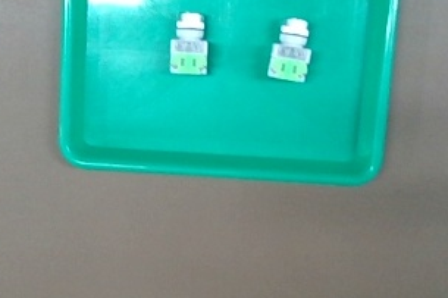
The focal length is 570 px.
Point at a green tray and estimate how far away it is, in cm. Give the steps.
Pixel: (135, 116)
Edges: (64, 44), (391, 62)
Size in the image = √((391 - 64)² + (62 - 44)²) = 327 px
Real size ≈ 33.5 cm
Depth = focal length × real size / size in the image = 570 × 33.5 / 327 = 58.4 cm
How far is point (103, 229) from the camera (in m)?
0.63
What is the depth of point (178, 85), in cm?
60.9
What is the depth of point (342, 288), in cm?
63.7
